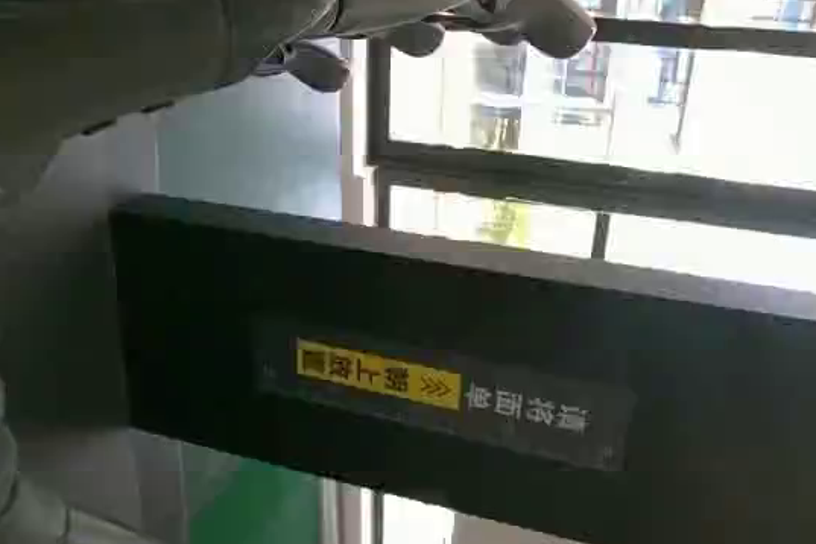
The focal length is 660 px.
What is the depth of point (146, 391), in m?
0.381
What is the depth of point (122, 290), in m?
0.371
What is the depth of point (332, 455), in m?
0.350
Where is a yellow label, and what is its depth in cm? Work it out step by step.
Position in the image: (400, 379)
Opposite edges: (296, 356), (459, 392)
Apparent span = √((459 − 296)² + (392 − 356)²) = 167 px
Real span ≈ 8.9 cm
Depth = focal length × real span / apparent span = 660 × 8.9 / 167 = 35.2 cm
